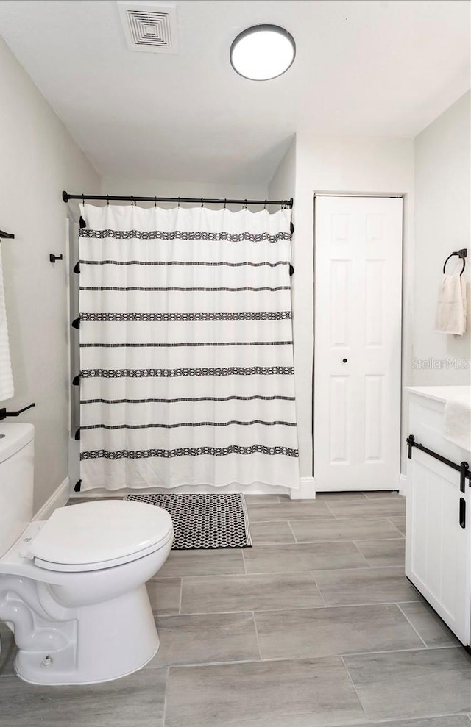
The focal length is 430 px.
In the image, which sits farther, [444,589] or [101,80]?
[101,80]

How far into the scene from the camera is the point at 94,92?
2.30 m

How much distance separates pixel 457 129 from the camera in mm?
2363

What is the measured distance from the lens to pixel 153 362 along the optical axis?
2.79 meters

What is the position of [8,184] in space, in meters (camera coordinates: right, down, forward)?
(-1.03, -0.81, 1.95)

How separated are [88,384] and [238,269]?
1.22 metres

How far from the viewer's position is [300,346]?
2.87 metres

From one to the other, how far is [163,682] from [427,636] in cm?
96

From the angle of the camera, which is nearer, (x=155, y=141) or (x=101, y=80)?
(x=101, y=80)

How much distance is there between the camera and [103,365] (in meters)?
2.78

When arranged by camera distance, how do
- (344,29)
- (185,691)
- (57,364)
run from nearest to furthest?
(185,691) → (344,29) → (57,364)

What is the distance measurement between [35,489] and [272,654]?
149 centimetres

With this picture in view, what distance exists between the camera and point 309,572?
2021mm

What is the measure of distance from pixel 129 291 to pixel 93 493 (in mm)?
1377

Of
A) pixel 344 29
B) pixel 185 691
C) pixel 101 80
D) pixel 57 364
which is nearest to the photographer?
pixel 185 691

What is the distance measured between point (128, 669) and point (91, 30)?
2465 mm

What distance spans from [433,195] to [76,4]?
2086 millimetres

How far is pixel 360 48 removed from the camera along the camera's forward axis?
1.91 metres

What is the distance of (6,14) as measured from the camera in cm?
172

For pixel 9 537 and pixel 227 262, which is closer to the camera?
pixel 9 537

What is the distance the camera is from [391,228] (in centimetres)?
288

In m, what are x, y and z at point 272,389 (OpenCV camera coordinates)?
(0.25, 0.17, 2.86)

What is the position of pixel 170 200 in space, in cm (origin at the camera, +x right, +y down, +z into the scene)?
(-41, -103, 272)
